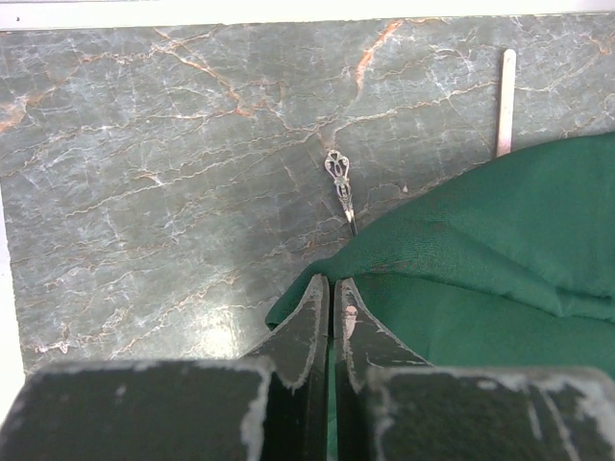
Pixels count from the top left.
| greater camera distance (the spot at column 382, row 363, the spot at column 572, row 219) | the spot at column 572, row 219 |
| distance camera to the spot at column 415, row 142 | 14.0 inches |
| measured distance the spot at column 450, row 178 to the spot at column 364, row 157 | 3.1 inches |
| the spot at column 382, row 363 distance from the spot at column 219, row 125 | 11.6 inches |
